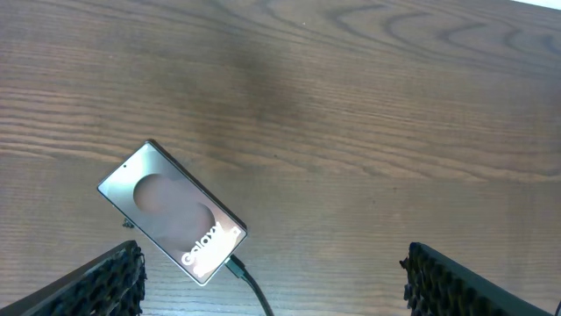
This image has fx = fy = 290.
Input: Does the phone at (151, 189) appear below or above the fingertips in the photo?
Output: Above
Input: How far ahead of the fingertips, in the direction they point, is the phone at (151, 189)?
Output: 0.208 meters
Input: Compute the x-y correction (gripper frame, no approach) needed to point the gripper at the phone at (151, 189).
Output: Left by 0.152 meters, down by 0.105 meters
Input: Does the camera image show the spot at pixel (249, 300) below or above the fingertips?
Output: Below
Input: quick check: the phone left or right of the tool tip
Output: Left
